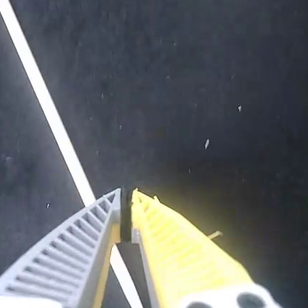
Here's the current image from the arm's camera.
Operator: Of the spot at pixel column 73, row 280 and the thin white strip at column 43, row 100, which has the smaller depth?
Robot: the spot at pixel column 73, row 280
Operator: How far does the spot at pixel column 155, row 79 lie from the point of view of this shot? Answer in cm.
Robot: 17.1cm
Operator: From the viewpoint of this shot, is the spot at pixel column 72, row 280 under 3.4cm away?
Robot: no
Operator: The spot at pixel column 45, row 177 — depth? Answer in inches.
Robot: 6.7in
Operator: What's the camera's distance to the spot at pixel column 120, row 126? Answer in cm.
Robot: 17.0cm
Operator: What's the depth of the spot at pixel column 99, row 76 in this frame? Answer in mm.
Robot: 170mm
